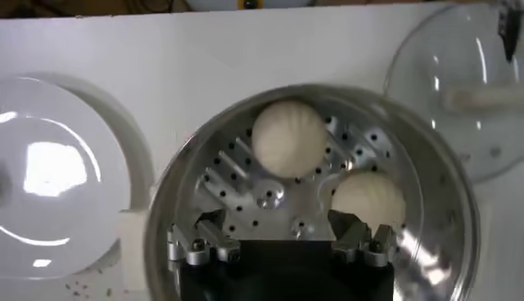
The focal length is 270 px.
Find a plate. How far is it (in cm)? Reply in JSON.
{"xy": [49, 175], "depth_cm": 43.1}
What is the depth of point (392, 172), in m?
0.300
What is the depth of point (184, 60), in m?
0.418
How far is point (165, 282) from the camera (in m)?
0.254
